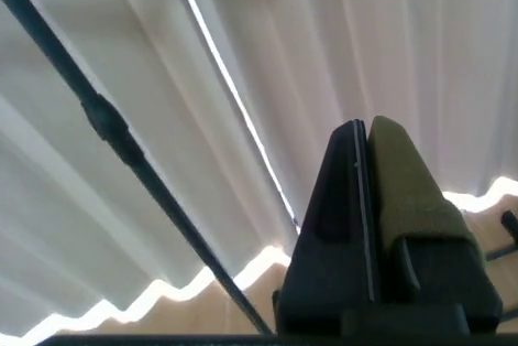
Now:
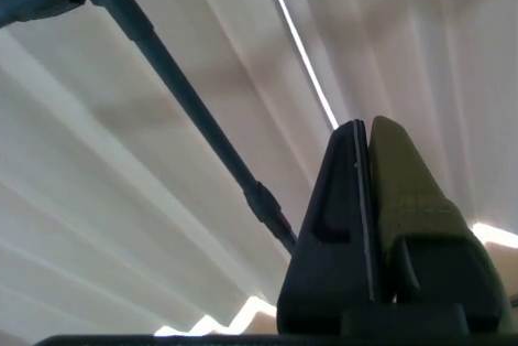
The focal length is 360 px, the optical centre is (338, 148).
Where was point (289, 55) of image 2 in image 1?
[174, 0]
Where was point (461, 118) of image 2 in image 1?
[361, 90]
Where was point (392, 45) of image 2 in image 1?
[284, 4]
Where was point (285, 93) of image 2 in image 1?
[177, 44]
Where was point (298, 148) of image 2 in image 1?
[196, 108]
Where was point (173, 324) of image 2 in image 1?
[63, 310]
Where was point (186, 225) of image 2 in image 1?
[75, 189]
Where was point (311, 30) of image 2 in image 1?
out of view
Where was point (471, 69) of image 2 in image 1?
[366, 39]
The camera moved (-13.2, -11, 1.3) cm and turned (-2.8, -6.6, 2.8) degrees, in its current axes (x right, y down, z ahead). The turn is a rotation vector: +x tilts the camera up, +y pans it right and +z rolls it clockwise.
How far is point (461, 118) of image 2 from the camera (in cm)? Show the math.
Same point in image 1: (361, 90)
Lens distortion: small
Corrected for the turn = (361, 90) rotated by (2.8, 6.6, -2.8) degrees = (400, 69)
Parallax in x = 400 - 461 = -61 px
Pixels from centre = 400 - 338 = 62 px
Depth = (focal length * move right - pixels from centre * move ahead) / parallax = (360 * (-13.2) - 62 * 1.3) / (-61) = (-4752 - 80.6) / (-61) = -4832.6 / (-61) = 79.2 cm
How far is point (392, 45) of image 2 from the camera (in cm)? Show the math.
Same point in image 1: (284, 4)
Lens distortion: small
Corrected for the turn = (284, 4) rotated by (2.8, 6.6, -2.8) degrees = (318, -13)
Parallax in x = 318 - 392 = -74 px
Pixels from centre = 318 - 338 = -20 px
Depth = (focal length * move right - pixels from centre * move ahead) / parallax = (360 * (-13.2) - (-20) * 1.3) / (-74) = (-4752 - (-26)) / (-74) = -4726 / (-74) = 63.9 cm
